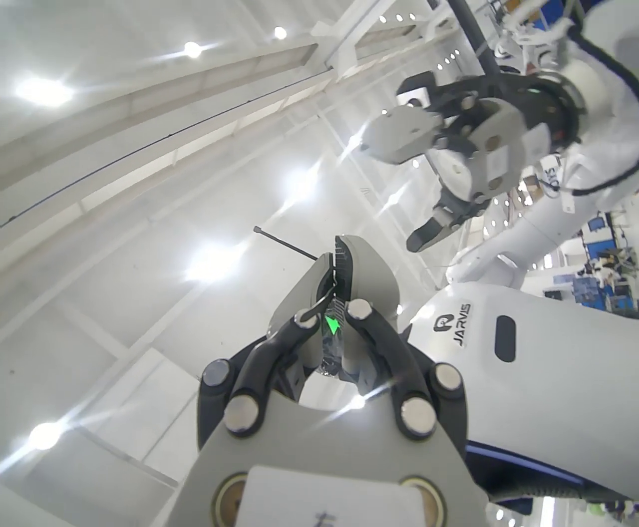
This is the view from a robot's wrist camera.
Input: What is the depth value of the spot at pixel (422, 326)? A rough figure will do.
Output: approx. 393 millimeters
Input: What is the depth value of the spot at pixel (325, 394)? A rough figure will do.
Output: approx. 3788 millimeters
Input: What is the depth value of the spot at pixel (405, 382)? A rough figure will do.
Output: approx. 63 millimeters
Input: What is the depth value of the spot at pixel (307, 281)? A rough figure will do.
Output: approx. 113 millimeters
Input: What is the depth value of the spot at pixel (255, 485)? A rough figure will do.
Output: approx. 44 millimeters
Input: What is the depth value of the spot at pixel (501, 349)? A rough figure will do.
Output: approx. 294 millimeters
